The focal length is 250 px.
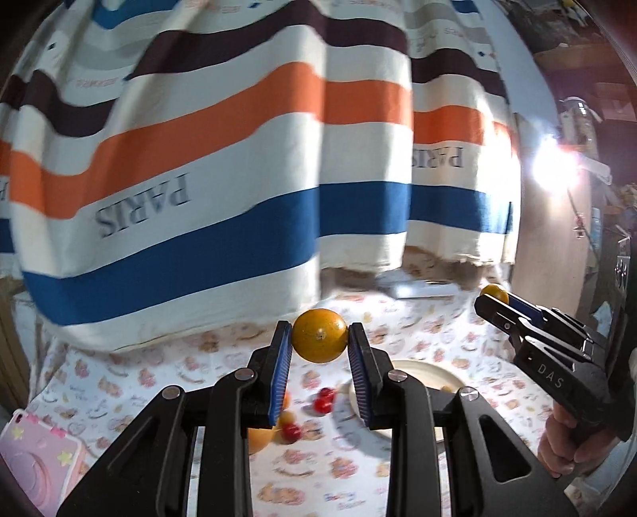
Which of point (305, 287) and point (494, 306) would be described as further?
point (305, 287)

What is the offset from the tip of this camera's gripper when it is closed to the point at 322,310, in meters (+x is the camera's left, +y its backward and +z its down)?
(-0.003, 0.013, -0.013)

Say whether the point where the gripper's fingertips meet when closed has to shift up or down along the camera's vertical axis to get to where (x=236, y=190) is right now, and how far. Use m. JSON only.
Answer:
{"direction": "up", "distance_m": 0.108}

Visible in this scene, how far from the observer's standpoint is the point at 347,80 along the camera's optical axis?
9.52 inches

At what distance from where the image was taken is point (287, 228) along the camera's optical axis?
0.677 feet

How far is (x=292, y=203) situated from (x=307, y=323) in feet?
0.406

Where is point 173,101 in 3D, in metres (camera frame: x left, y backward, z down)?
(0.163, -0.196, -0.187)

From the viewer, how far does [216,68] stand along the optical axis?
0.200 metres

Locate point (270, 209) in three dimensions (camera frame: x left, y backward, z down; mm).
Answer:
(40, -205, -48)

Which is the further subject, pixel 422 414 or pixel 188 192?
pixel 188 192

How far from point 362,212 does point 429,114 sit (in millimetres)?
252

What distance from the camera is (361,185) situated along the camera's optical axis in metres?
0.275

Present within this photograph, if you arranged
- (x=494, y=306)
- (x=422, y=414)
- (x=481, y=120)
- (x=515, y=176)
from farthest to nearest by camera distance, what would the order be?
1. (x=515, y=176)
2. (x=481, y=120)
3. (x=494, y=306)
4. (x=422, y=414)

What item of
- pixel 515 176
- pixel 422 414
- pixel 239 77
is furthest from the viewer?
pixel 515 176

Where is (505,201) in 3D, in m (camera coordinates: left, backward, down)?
(-0.326, -0.322, -0.111)

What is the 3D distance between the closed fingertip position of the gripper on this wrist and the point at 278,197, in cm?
12.2

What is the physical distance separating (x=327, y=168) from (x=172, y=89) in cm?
21.5

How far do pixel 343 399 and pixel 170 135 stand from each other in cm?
41.9

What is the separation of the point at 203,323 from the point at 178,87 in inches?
10.82

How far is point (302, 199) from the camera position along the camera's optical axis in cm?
20.7

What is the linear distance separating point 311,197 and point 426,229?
0.264m

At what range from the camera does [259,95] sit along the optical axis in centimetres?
19.8

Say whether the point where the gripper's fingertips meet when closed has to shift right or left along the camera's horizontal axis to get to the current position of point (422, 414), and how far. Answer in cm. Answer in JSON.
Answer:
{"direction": "right", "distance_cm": 2.9}

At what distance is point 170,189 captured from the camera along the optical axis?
0.220 metres

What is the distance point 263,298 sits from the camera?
0.219 meters

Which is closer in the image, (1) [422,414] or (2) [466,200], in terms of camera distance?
(1) [422,414]

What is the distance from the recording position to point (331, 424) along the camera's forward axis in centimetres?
27.7
